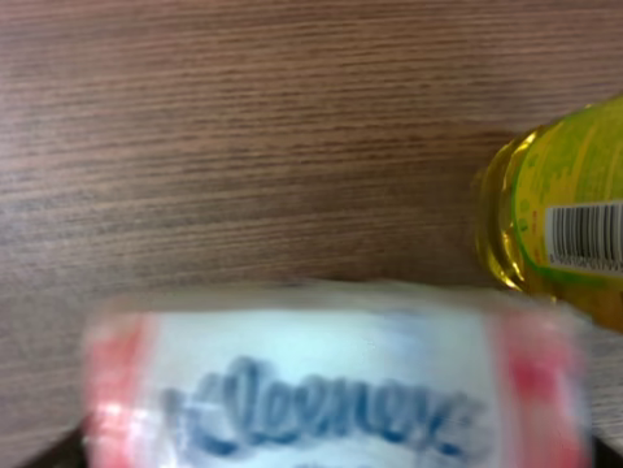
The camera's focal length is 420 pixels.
The spot at pixel column 148, row 297 or the spot at pixel column 488, row 432, which one's closer? The spot at pixel column 488, row 432 sits closer.
The spot at pixel column 380, row 248: less than 10in from camera? Yes or no? yes
Compute the depth difference, the spot at pixel column 70, row 131 minus the spot at pixel column 614, row 204. Give it in inches. Just about 2.6in.
